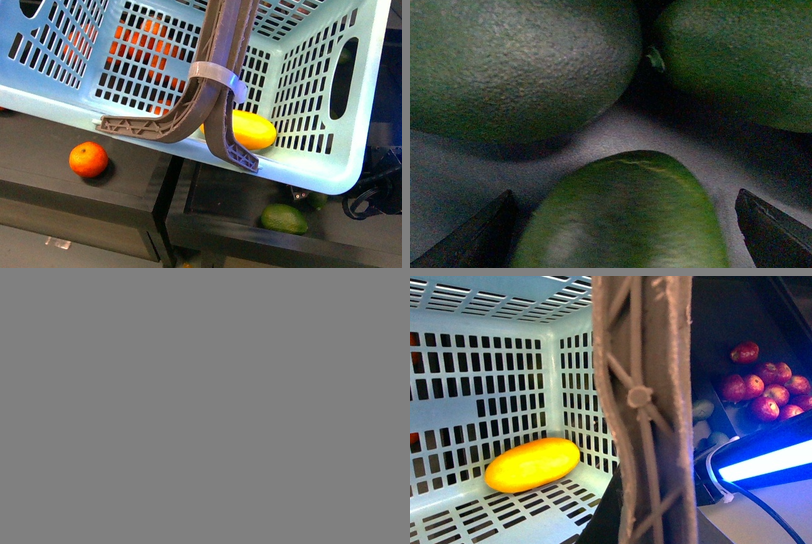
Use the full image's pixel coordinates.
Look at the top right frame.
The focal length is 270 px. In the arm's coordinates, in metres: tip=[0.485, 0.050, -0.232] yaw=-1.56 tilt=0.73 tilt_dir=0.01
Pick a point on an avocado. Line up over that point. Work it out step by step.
Avocado: at (617, 221)
Where the gripper would land: (618, 196)
Offset right in the image: about -0.003 m
Offset up in the image: about -0.006 m
Image right, in the arm's axes = (cos(yaw), sin(yaw)) = (cos(-1.56), sin(-1.56)) = (0.011, -1.000)
Image up, in the arm's axes = (-sin(yaw), cos(yaw)) = (1.000, 0.011)
Move = offset right * image right + offset up * image up = -0.003 * (0.011, -1.000) + (-0.006) * (1.000, 0.011) = (-0.006, 0.003) m
New position = tip + move = (0.485, 0.050) + (-0.006, 0.003) = (0.479, 0.053) m
Length of the move = sqrt((-0.006)^2 + 0.003^2) = 0.007 m
Lined up before the move (within 0.02 m)? 0.007 < 0.02, so yes
